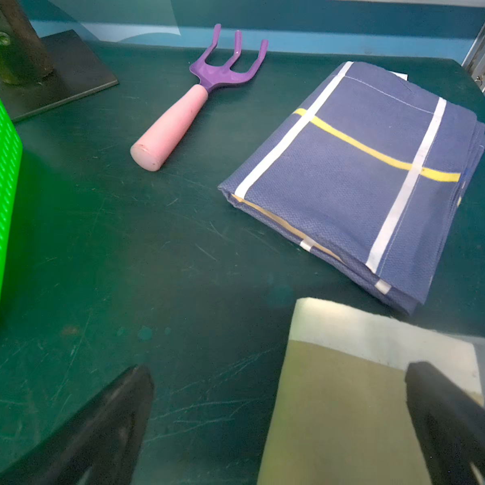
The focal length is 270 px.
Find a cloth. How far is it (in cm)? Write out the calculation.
Pixel: (355, 179)
Opposite edges: (288, 117), (451, 221)
Size in the image = sqrt((451 - 288)^2 + (221 - 117)^2) = 193 px
Real size: about 17.1 cm
Depth = focal length * real size / size in the image = 270 * 17.1 / 193 = 23.9 cm
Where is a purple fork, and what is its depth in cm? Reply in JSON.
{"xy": [153, 147], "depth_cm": 23.3}
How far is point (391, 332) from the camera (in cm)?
16.9
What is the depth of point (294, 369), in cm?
15.9
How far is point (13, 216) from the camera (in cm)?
21.3
